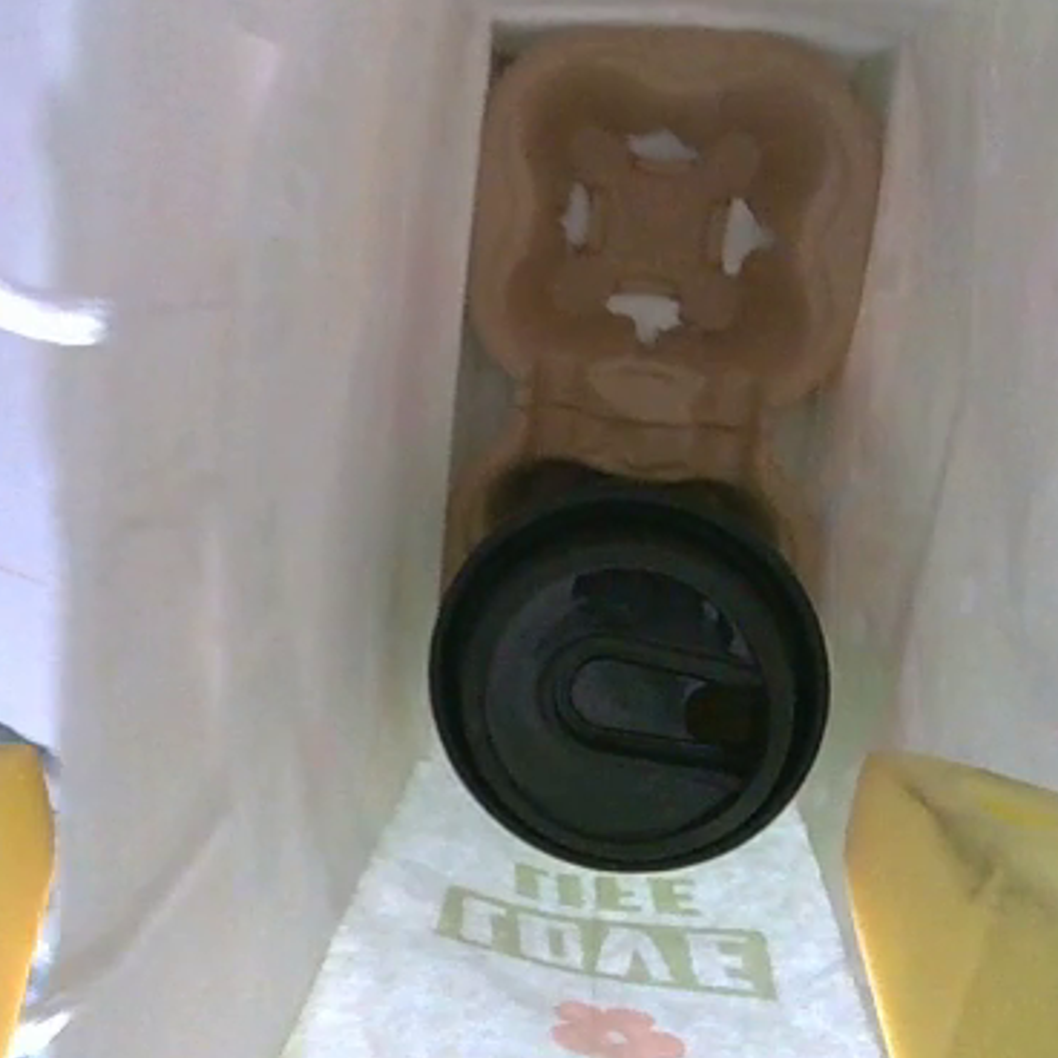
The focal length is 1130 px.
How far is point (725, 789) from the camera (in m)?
0.241
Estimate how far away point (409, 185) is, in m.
0.236
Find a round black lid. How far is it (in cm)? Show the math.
Position in the image: (628, 671)
Endpoints: (450, 754), (809, 606)
Size in the image = √((809 - 450)² + (754 - 606)²) = 388 px
True size ≈ 8.4 cm
Distance = focal length × true size / size in the image = 1130 × 8.4 / 388 = 24.5 cm
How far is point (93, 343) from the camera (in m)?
0.116
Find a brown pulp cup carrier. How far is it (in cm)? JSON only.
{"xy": [679, 182], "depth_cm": 34.1}
